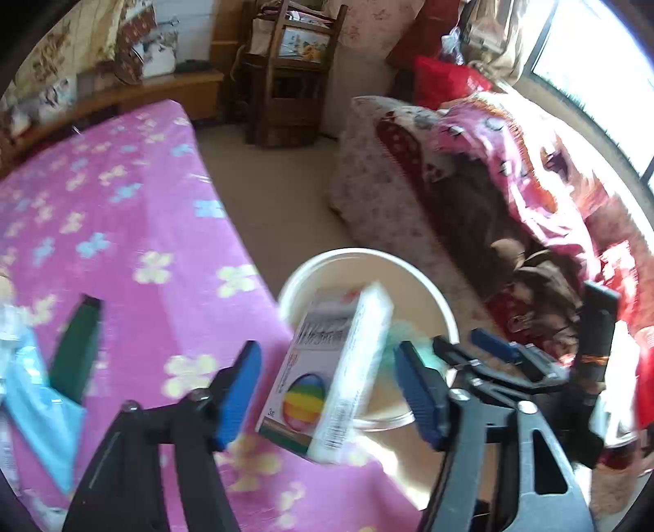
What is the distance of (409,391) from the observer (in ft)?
0.303

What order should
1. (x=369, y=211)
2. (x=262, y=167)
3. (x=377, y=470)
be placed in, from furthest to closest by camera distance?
1. (x=262, y=167)
2. (x=369, y=211)
3. (x=377, y=470)

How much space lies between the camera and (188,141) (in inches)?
12.82

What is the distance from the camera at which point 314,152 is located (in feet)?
4.186

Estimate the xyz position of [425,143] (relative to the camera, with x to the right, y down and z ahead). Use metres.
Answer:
(0.242, -0.335, 0.513)

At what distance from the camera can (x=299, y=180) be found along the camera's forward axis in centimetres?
107.5

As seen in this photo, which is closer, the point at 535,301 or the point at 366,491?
the point at 366,491

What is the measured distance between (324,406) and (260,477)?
3.16 inches

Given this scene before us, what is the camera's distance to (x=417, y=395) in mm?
84

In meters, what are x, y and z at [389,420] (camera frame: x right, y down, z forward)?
(0.073, 0.162, 0.255)

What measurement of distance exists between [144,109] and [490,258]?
87.2cm

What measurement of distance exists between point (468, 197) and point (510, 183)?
11.4 centimetres

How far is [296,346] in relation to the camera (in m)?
0.157

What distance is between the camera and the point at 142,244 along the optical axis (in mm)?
198

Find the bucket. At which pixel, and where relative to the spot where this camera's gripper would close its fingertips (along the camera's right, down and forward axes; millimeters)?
[302, 274], offset (-32, -44, 203)

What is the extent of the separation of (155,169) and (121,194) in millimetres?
65

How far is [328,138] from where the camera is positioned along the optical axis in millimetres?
1436

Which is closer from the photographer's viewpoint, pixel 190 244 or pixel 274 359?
pixel 274 359
